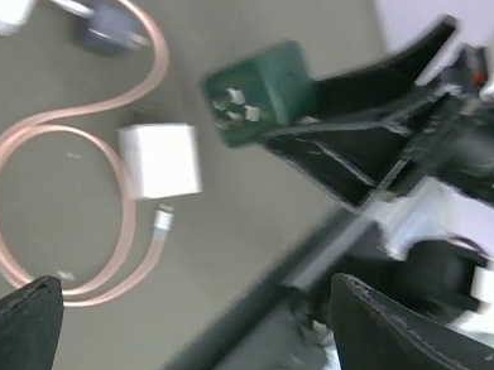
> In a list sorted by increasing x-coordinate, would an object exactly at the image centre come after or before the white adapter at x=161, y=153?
after
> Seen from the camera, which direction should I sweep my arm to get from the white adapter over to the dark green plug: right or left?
right
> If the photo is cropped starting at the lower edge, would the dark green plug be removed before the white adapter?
no
